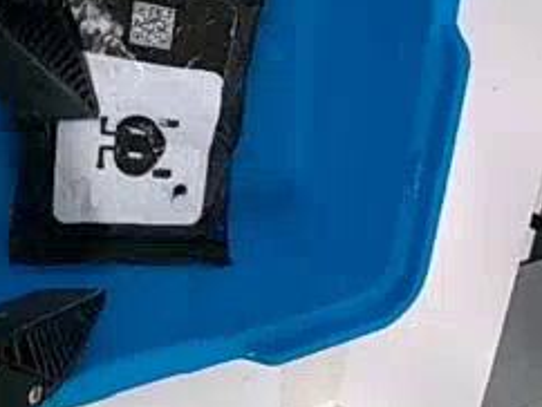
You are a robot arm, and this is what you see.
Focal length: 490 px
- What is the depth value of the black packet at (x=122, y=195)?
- Maybe 194 mm.
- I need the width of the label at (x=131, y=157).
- Somewhere near 58 mm.
